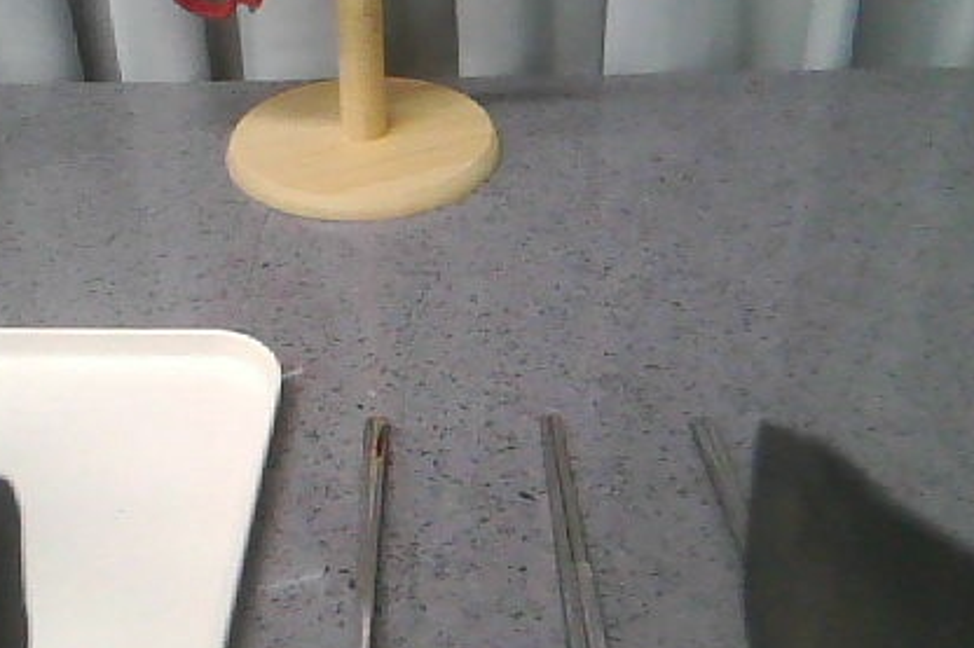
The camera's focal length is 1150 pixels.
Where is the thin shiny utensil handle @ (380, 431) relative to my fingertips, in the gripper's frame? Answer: 0.1 cm left, 15.5 cm down, 29.0 cm forward
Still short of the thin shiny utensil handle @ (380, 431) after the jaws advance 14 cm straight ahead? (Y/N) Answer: Y
